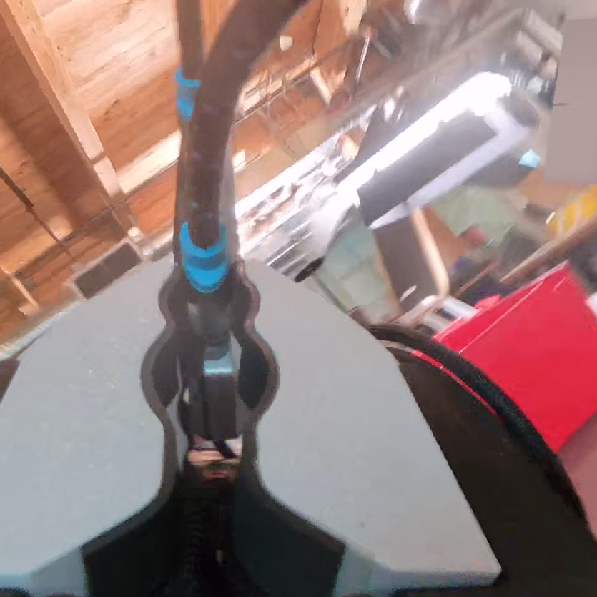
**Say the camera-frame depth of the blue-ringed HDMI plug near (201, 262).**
approximately 116 mm

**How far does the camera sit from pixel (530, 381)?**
approximately 477 mm

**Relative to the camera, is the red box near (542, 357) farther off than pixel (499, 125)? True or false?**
false

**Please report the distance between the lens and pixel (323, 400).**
approximately 89 mm

